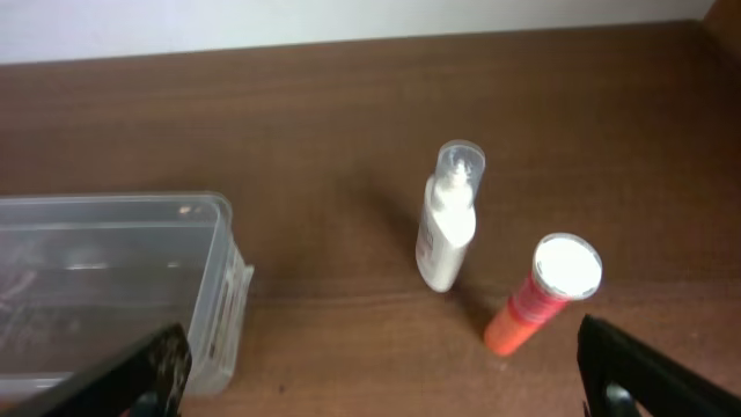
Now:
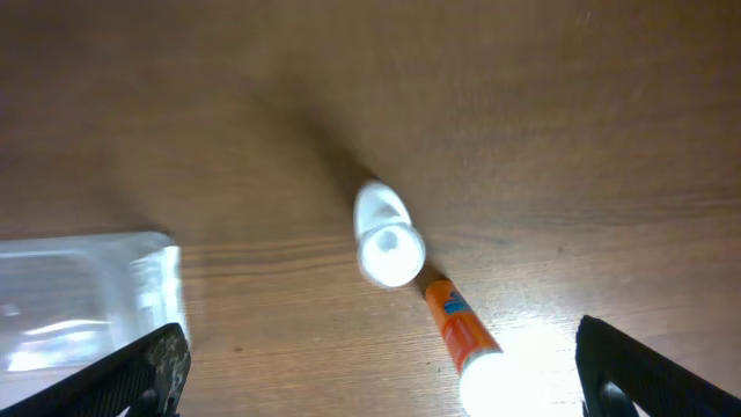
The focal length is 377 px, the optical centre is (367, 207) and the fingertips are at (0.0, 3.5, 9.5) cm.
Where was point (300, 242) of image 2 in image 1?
[362, 282]
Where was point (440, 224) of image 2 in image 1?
[487, 272]
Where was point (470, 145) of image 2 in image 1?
[503, 216]
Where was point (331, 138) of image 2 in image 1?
[397, 205]
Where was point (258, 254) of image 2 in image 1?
[322, 290]
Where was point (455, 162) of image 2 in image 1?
[495, 227]
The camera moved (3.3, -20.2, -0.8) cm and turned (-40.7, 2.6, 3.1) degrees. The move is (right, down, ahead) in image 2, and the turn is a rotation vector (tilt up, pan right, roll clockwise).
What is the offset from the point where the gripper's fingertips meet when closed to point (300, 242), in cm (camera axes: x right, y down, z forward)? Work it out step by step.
Match in image 1: (362, 282)
Lens distortion: small
Corrected for the turn = (362, 282) rotated by (40.7, -2.6, -3.1) degrees = (339, -5)
Disparity in y = -5 - 242 = -247 px
Pixels from centre = -5 - 207 = -212 px
Depth = (focal length * move down - pixels from centre * move ahead) / disparity = (377 * (-20.2) - (-212) * (-0.8)) / (-247) = (-7615.4 - 169.6) / (-247) = -7785 / (-247) = 31.5 cm
Right of the camera = (x - centre x) * depth / focal length = (300 - 367) * 31.5 / 377 = -5.6 cm
Down from the camera = (y - centre y) * depth / focal length = (242 - 207) * 31.5 / 377 = 2.9 cm
From the fingertips = (right, down, depth) - fingertips = (-5.6, 2.9, 31.5) - (0.0, 3.5, 9.5) = (-5.6, -0.6, 22.0) cm
Between the fingers? no
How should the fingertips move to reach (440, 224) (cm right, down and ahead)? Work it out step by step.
Match in image 1: (487, 272)
Lens distortion: small
Corrected for the turn = (487, 272) rotated by (40.7, -2.6, -3.1) degrees = (480, -25)
Disparity in y = -25 - 224 = -249 px
Pixels from centre = -25 - 207 = -232 px
Depth = (focal length * move down - pixels from centre * move ahead) / disparity = (377 * (-20.2) - (-232) * (-0.8)) / (-249) = (-7615.4 - 185.6) / (-249) = -7801 / (-249) = 31.3 cm
Right of the camera = (x - centre x) * depth / focal length = (440 - 367) * 31.3 / 377 = 6.1 cm
Down from the camera = (y - centre y) * depth / focal length = (224 - 207) * 31.3 / 377 = 1.4 cm
From the fingertips = (right, down, depth) - fingertips = (6.1, 1.4, 31.3) - (0.0, 3.5, 9.5) = (6.1, -2.1, 21.8) cm
Between the fingers? no
